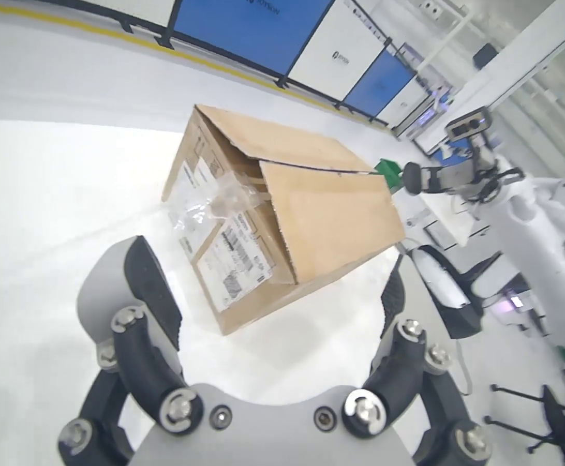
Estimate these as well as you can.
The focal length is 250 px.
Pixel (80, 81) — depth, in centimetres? 127.6
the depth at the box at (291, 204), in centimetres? 24.6
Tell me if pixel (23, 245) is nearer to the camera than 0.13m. no
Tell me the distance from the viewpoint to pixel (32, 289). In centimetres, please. 22.9
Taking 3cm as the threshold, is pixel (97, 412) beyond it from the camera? yes
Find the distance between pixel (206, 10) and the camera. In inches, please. 76.6
